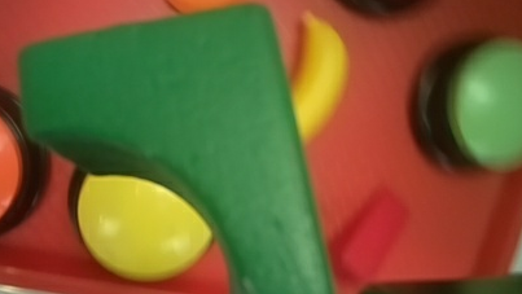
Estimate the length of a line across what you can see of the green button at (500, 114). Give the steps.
Actual size ≈ 7.6 cm
Endpoints: (500, 39), (500, 170)
Apparent size = 170 − 39 = 131 px
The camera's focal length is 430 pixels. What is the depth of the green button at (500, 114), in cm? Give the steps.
Depth = focal length × actual size ÷ apparent size = 430 × 7.6 ÷ 131 = 24.9 cm
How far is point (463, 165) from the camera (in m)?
0.26
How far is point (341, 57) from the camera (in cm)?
23.2
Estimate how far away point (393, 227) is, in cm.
26.8
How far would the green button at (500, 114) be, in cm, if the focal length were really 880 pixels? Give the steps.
Depth = focal length × actual size ÷ apparent size = 880 × 7.6 ÷ 131 = 51.1 cm
